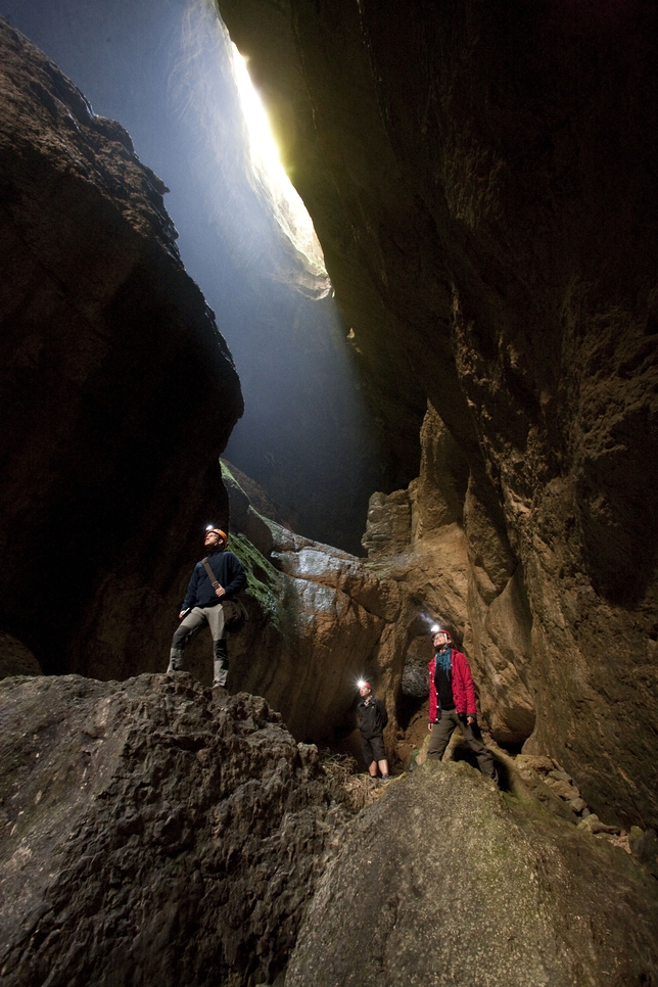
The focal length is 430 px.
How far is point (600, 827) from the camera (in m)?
3.398
